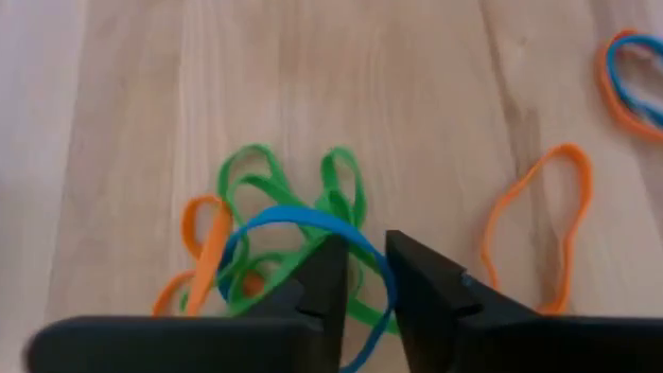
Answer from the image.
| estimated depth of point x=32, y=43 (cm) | 16.6 |
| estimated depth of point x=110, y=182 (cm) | 14.4 |
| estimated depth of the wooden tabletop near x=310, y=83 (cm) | 15.1 |
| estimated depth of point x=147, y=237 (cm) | 13.6 |
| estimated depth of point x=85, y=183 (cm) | 14.4 |
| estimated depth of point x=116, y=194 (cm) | 14.2 |
